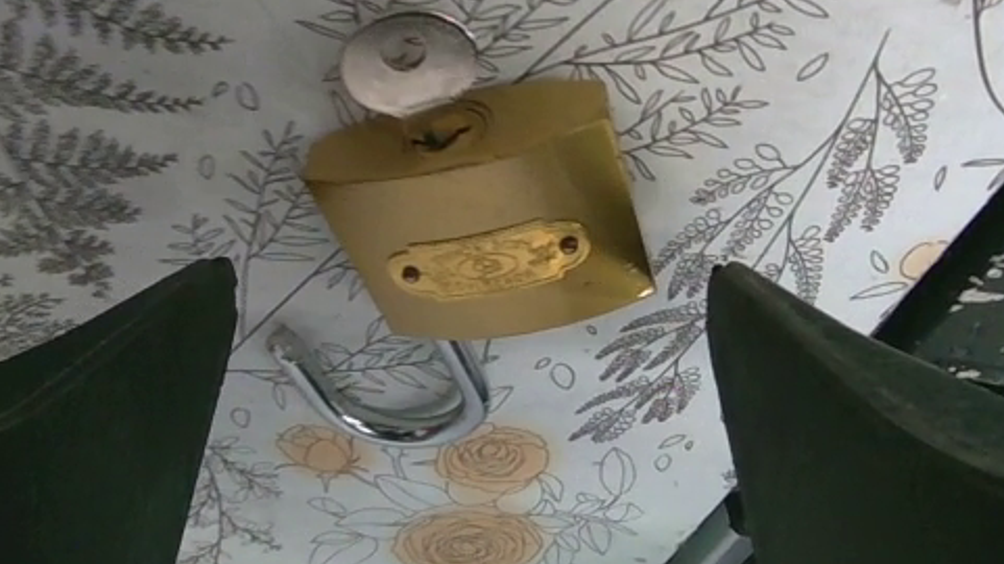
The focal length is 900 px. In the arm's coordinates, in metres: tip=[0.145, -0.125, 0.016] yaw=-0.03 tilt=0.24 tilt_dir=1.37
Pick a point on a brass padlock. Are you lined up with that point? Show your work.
Brass padlock: pixel (481, 243)
Where the gripper would land: (471, 270)
Gap right in the image ~ 0.002 m
Gap up in the image ~ 0.012 m
Image right, in the arm's axes = (cos(yaw), sin(yaw)) = (cos(-0.03), sin(-0.03)) = (1.000, -0.030)
Image up, in the arm's axes = (-sin(yaw), cos(yaw)) = (0.030, 1.000)
Move = gap right * image right + gap up * image up = 0.002 * (1.000, -0.030) + 0.012 * (0.030, 1.000) = (0.002, 0.012) m
Target = tip + move = (0.145, -0.125) + (0.002, 0.012) = (0.147, -0.113) m
Distance to move = sqrt(0.002**2 + 0.012**2) = 0.012 m
Lined up (within 0.02 m)? 0.012 < 0.02, so yes
